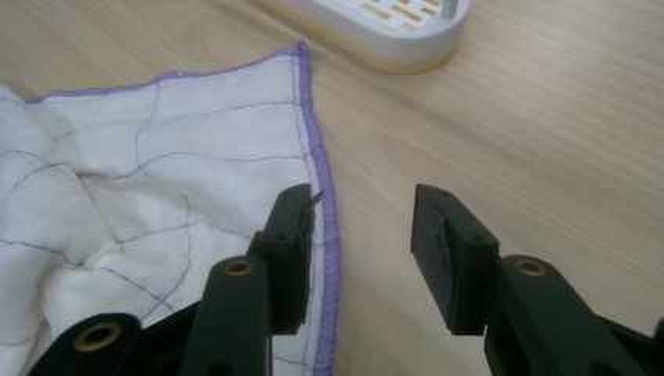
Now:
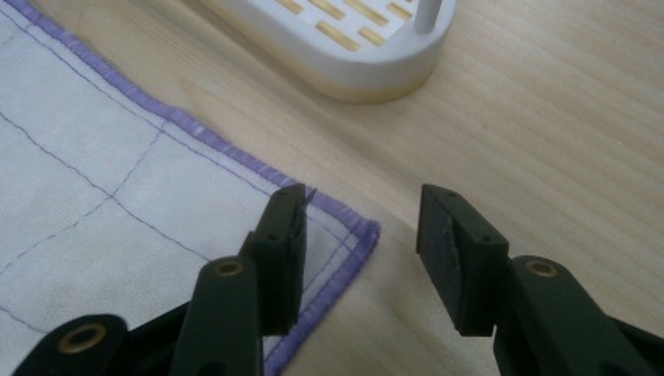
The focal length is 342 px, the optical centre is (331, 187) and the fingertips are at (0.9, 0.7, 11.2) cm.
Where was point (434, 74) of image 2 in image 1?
[457, 53]
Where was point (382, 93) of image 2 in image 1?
[420, 63]
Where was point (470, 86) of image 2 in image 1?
[483, 61]
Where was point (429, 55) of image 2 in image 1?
[453, 34]
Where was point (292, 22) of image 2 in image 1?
[345, 10]
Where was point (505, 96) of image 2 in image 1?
[511, 66]
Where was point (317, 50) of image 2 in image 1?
[369, 31]
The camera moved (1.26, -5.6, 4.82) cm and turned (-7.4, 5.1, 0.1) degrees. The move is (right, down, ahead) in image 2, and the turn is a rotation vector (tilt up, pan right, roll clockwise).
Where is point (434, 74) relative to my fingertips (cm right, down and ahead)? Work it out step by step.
Same point in image 1: (457, 53)
Lens distortion: small
Corrected for the turn = (457, 53) rotated by (7.4, -5.1, -0.1) degrees = (430, 4)
Parallax in y = 4 − 74 = -70 px
Pixels from centre = 4 − 187 = -183 px
Depth = (focal length × move down − pixels from centre × move ahead) ÷ parallax = (342 × (-5.6) − (-183) × 4.82) ÷ (-70) = (-1915.2 − (-882.06)) ÷ (-70) = -1033.14 ÷ (-70) = 14.8 cm
Right of the camera = (x − centre x) × depth ÷ focal length = (434 − 331) × 14.8 ÷ 342 = 4.5 cm
Down from the camera = (y − centre y) × depth ÷ focal length = (74 − 187) × 14.8 ÷ 342 = -4.9 cm
From the fingertips = (right, down, depth) − fingertips = (4.5, -4.9, 14.8) − (0.9, 0.7, 11.2) = (3.6, -5.6, 3.6) cm
If I closed now, would that point be between the fingertips? no
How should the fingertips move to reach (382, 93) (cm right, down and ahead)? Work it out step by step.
Same point in image 1: (420, 63)
Lens distortion: small
Corrected for the turn = (420, 63) rotated by (7.4, -5.1, -0.1) degrees = (392, 13)
Parallax in y = 13 − 93 = -80 px
Pixels from centre = 13 − 187 = -174 px
Depth = (focal length × move down − pixels from centre × move ahead) ÷ parallax = (342 × (-5.6) − (-174) × 4.82) ÷ (-80) = (-1915.2 − (-838.68)) ÷ (-80) = -1076.52 ÷ (-80) = 13.5 cm
Right of the camera = (x − centre x) × depth ÷ focal length = (382 − 331) × 13.5 ÷ 342 = 2.0 cm
Down from the camera = (y − centre y) × depth ÷ focal length = (93 − 187) × 13.5 ÷ 342 = -3.7 cm
From the fingertips = (right, down, depth) − fingertips = (2.0, -3.7, 13.5) − (0.9, 0.7, 11.2) = (1.1, -4.4, 2.3) cm
If I closed now, would that point be between the fingertips? no
